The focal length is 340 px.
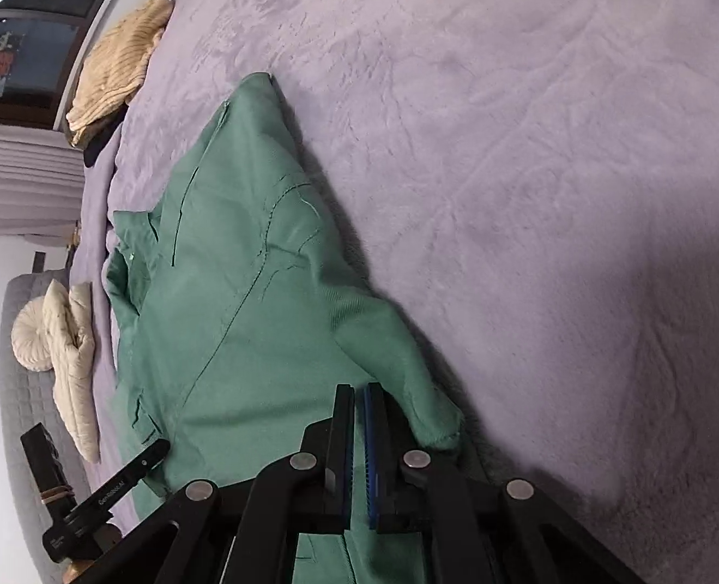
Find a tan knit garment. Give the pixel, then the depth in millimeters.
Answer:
(119, 69), 570 millimeters

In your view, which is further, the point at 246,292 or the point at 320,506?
the point at 246,292

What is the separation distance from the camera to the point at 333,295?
0.108 metres

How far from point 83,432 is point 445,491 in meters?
0.798

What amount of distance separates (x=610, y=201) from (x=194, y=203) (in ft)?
0.663

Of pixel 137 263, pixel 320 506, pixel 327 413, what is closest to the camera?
pixel 320 506

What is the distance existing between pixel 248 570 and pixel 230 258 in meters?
0.146

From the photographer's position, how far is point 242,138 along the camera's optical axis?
0.147m

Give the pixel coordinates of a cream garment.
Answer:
(64, 353)

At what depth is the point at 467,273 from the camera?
91 millimetres

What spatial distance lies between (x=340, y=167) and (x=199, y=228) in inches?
4.19

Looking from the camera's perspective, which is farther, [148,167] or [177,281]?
[148,167]

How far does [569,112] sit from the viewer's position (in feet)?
0.232

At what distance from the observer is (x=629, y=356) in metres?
0.062

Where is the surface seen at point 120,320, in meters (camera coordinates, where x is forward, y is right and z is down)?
(0.315, -0.275, 0.030)

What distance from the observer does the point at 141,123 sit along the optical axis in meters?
0.471

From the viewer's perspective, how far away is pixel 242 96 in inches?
5.73

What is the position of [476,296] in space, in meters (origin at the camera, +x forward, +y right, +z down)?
(0.089, 0.032, 0.001)

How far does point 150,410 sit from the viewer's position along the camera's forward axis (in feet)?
0.939
